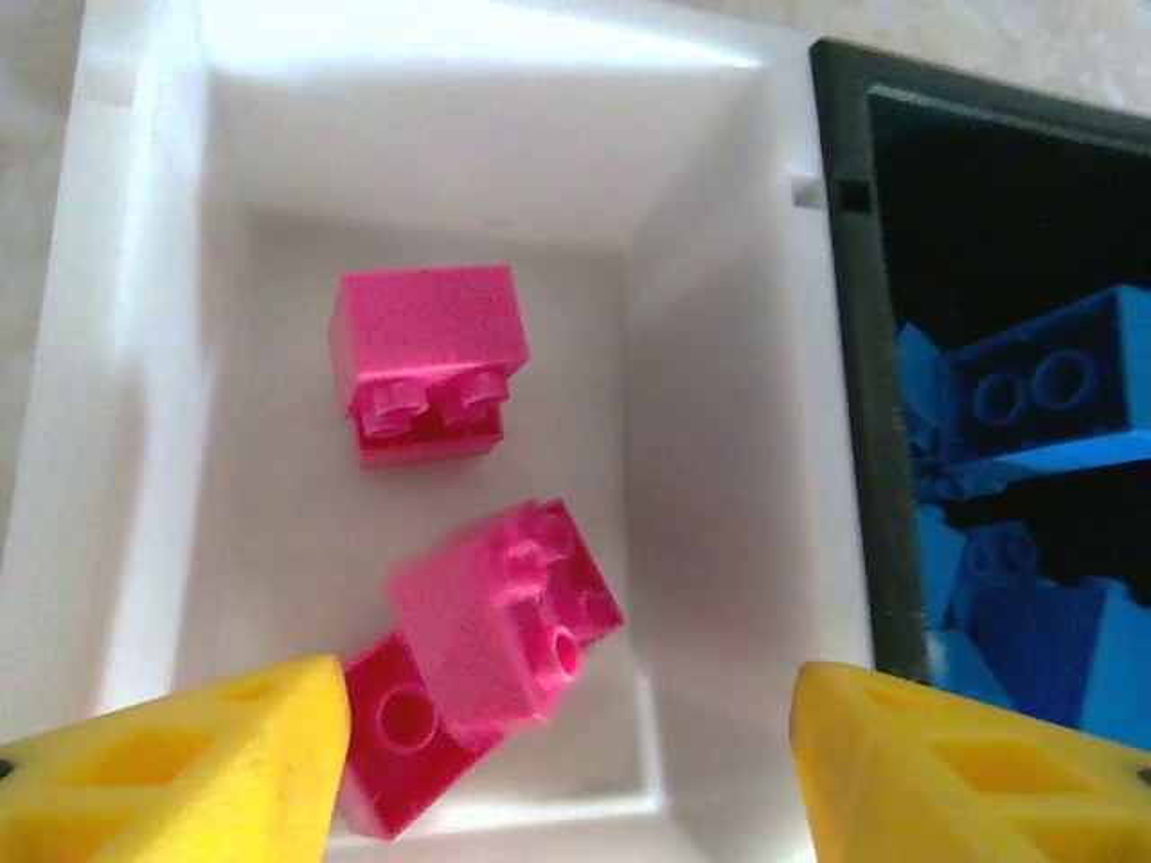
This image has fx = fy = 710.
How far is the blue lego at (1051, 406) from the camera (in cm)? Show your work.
Actual size ≈ 3.6 cm
Edges: (1033, 321), (1065, 472)
Apparent size = sqrt((1065 - 1033)^2 + (472 - 321)^2) = 154 px
Distance = focal length * actual size / apparent size = 710 * 3.6 / 154 = 16.6 cm
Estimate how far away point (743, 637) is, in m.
0.132
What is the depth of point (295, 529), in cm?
16.4
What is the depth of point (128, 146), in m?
0.097
